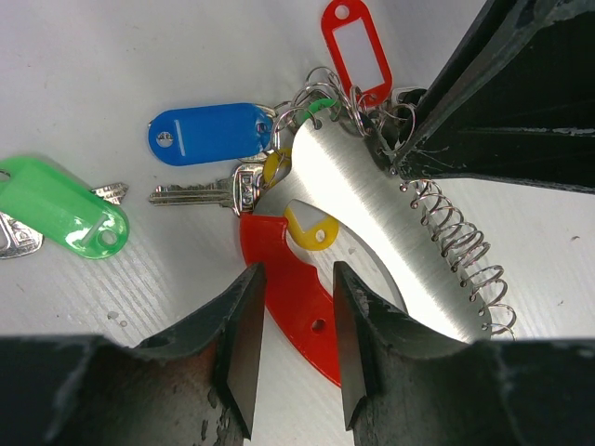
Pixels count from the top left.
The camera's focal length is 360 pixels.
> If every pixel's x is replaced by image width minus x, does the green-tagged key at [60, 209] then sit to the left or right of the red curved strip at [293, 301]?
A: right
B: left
A
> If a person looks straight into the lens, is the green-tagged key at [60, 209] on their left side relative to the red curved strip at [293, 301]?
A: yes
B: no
B
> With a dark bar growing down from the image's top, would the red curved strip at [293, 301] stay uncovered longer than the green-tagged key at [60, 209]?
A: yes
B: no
A
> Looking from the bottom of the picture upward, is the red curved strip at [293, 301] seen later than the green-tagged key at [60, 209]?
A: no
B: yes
A
